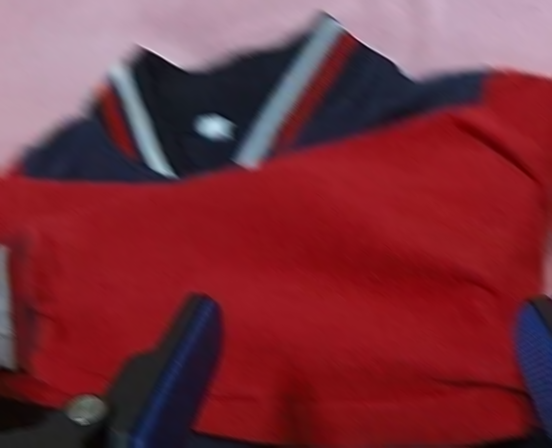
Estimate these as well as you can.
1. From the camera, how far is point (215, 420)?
approximately 0.196 metres
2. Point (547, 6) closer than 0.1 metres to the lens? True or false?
false
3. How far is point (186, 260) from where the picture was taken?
approximately 0.216 metres
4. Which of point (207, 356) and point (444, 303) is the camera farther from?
point (444, 303)
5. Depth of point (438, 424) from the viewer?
approximately 0.166 metres
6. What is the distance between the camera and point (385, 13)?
approximately 0.274 metres
